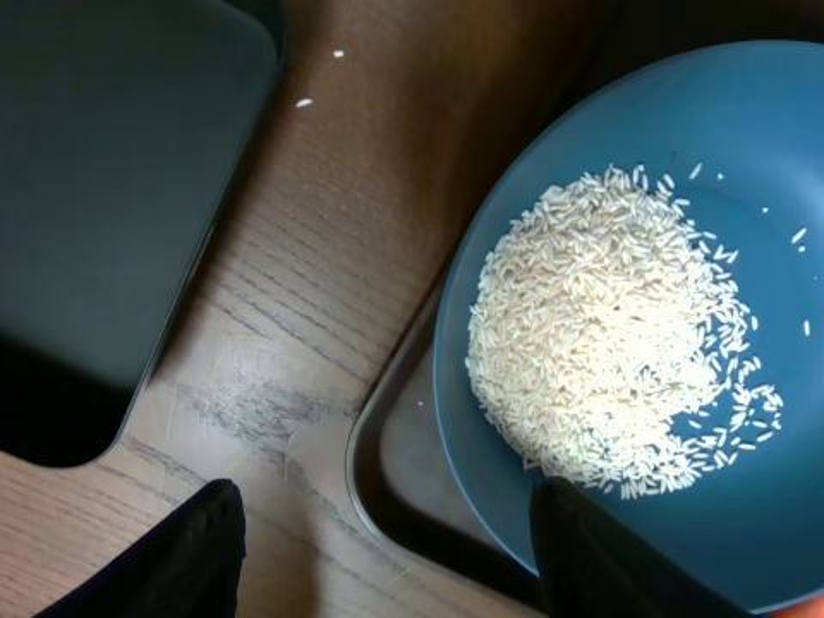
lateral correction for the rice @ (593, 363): Right
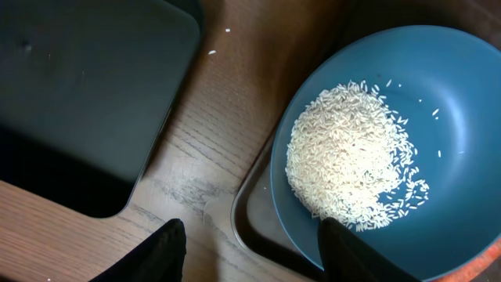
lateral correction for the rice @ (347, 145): Right
